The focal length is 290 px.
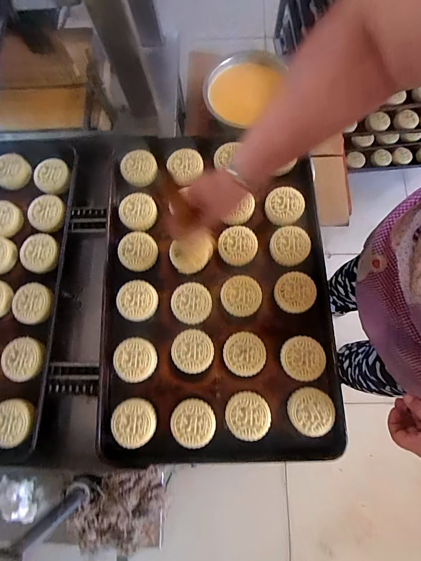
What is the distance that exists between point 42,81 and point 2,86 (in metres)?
0.077

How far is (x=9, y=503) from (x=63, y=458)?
4.37 inches

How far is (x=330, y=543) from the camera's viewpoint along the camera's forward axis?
105.5 centimetres

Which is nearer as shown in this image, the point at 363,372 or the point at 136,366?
the point at 136,366

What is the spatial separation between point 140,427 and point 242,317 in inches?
9.79

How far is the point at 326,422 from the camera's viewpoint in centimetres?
46.6

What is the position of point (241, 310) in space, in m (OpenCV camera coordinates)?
(0.055, 0.052, 0.519)

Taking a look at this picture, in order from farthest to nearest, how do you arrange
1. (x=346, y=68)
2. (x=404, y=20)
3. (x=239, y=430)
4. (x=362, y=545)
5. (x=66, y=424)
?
(x=362, y=545) > (x=66, y=424) > (x=239, y=430) > (x=346, y=68) > (x=404, y=20)

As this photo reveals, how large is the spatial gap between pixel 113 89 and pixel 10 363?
0.609 metres

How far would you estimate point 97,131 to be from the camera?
0.603 m

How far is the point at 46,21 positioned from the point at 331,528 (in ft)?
5.425

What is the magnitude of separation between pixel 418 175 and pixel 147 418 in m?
1.418

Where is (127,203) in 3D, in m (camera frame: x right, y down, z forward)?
(-0.162, -0.150, 0.576)

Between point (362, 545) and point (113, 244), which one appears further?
point (362, 545)

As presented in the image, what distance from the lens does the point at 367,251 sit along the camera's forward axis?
584 mm

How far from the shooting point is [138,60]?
26.50 inches

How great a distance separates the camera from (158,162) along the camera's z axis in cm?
60.0

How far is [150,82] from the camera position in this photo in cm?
73.0

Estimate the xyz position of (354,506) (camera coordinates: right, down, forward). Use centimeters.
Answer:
(52.6, 82.6, 107.4)

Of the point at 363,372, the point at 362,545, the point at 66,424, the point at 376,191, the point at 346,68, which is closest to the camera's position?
the point at 346,68

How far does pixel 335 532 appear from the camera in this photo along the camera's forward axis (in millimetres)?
1062

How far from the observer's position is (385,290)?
58.3 cm

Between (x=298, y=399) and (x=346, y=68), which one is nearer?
(x=346, y=68)
